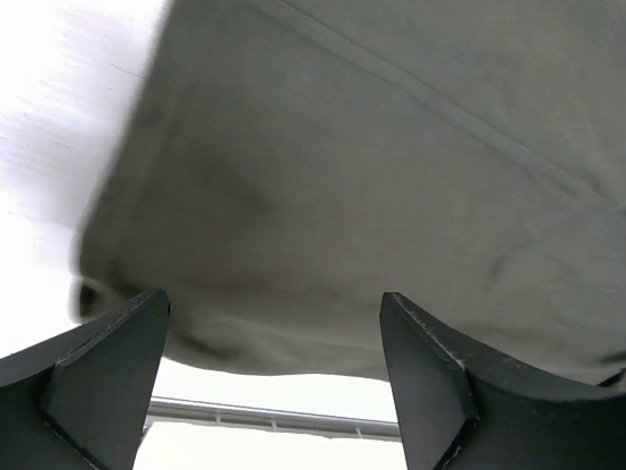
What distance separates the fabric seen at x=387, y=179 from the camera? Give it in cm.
Approximately 23.9 cm.
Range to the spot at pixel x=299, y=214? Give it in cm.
Approximately 23.8 cm.
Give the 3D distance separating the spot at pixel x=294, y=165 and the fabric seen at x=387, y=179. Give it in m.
Approximately 0.052 m.
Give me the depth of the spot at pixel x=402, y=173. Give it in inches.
Approximately 9.4 in.
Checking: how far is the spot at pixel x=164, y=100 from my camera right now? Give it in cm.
Approximately 18.6 cm.
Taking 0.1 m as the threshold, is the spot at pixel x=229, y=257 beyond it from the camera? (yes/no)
Yes.
